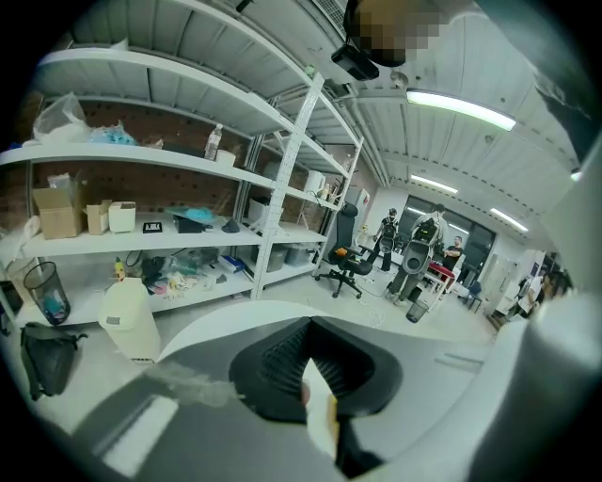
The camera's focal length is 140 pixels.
**Question:** does the black office chair at column 350, row 254 exceed 0.7 metres in distance from the camera
Yes or no?
**Answer:** Yes

**Question:** How much extra distance from the camera does point column 386, row 307 have compared with point column 202, row 237? (Unit: meters)
**Answer:** Approx. 0.92 metres

**Question:** What's the as-the-crow-flies distance from the black office chair at column 350, row 254 to point column 270, row 235? (Unit: meters)
**Answer:** Approx. 0.90 metres

**Question:** Can you tell me whether point column 240, row 328 or point column 278, row 274 is closer to the camera?
**Answer:** Point column 240, row 328

**Question:** If you measured from the camera, would point column 384, row 280 or point column 270, row 235 be closer?
**Answer:** Point column 270, row 235

**Question:** i need the depth for point column 308, row 236
(Unit: meters)
**Answer:** Approx. 1.52 metres

**Question:** If you measured straight from point column 278, row 274 to point column 202, row 237 with a ruler, what would you get? (Unit: meters)
**Answer:** Approx. 0.81 metres

**Question:** Work out how far point column 384, row 280 is from point column 240, row 328. (Unit: meters)
**Answer:** Approx. 2.86 metres

